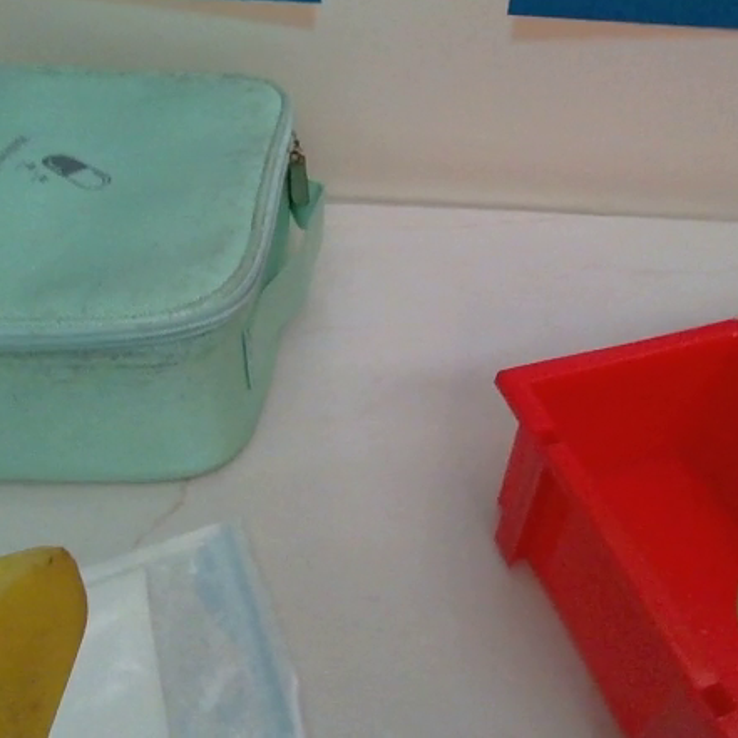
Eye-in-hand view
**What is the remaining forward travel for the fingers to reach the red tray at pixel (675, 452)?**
About 19.4 centimetres.

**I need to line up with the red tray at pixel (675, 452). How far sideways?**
Right by 13.1 centimetres.

